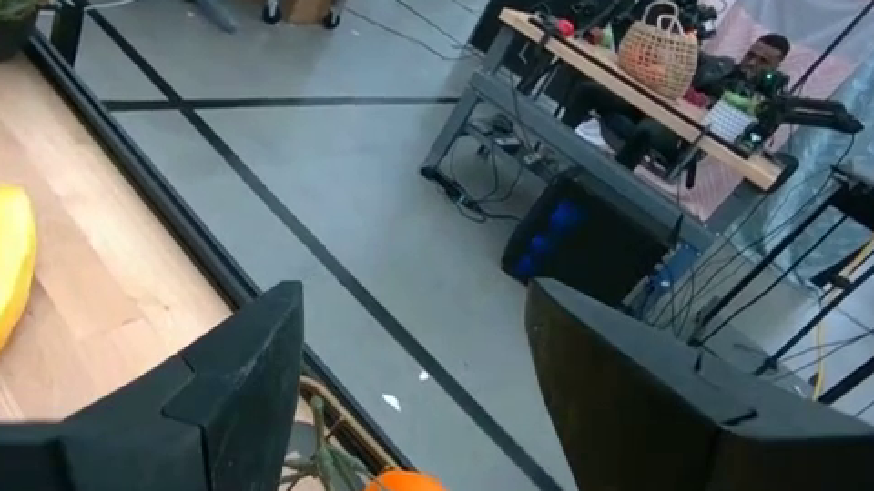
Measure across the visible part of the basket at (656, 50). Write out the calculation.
True size ≈ 29.0 cm
Edge pixels: (633, 26), (694, 68)
Apparent size = √((694 - 633)² + (68 - 26)²) = 74 px
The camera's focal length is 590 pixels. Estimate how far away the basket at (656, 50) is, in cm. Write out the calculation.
Distance = focal length · true size / apparent size = 590 · 29.0 / 74 = 231.2 cm
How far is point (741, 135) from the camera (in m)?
2.187
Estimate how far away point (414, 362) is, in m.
1.764
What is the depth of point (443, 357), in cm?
184.5
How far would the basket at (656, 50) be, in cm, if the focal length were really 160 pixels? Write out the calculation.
Distance = focal length · true size / apparent size = 160 · 29.0 / 74 = 62.7 cm
